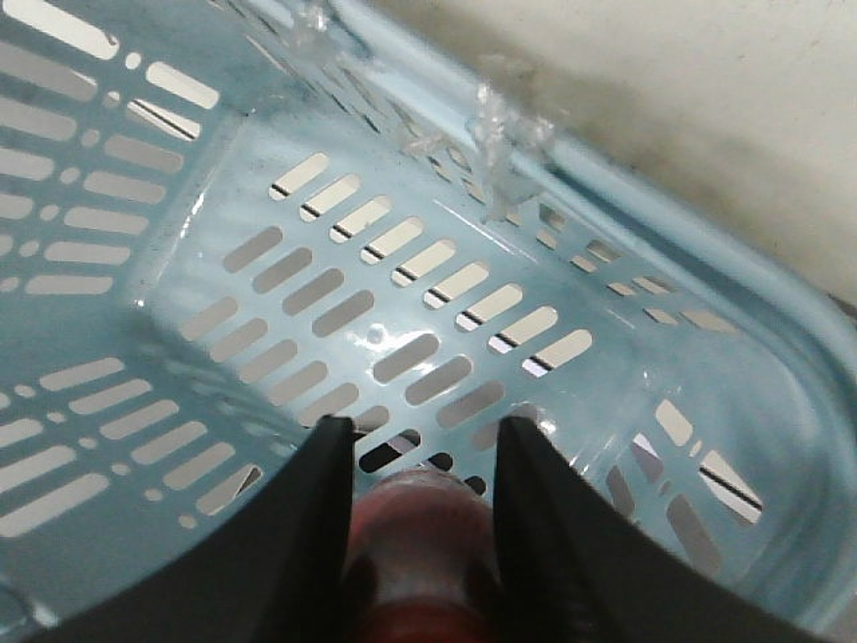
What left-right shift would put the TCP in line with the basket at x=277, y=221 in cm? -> left by 7.3
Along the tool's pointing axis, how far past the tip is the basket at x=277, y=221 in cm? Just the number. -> 22.2
